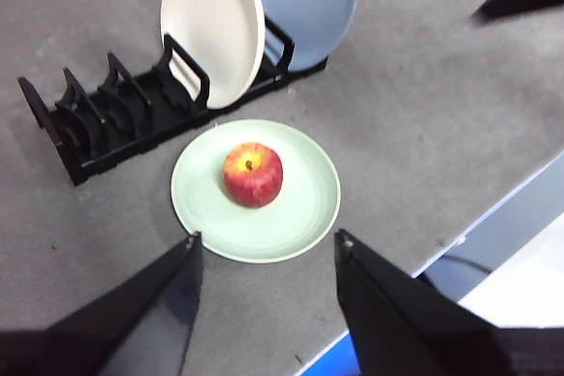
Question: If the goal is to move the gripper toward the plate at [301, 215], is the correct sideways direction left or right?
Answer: Right.

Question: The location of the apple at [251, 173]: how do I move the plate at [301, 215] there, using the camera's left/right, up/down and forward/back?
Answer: 5.8 centimeters left, then 5.1 centimeters up, then 4.2 centimeters back.

